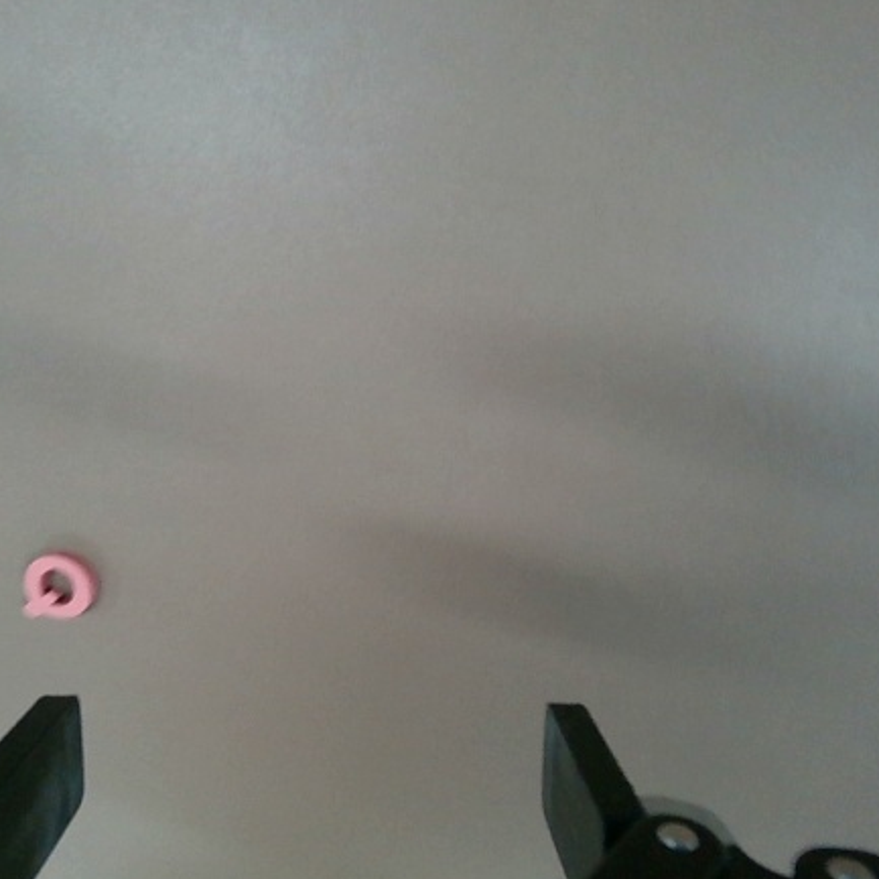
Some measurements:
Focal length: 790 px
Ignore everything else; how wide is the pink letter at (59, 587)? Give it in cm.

3.7 cm

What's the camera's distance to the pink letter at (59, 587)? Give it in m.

0.371 m

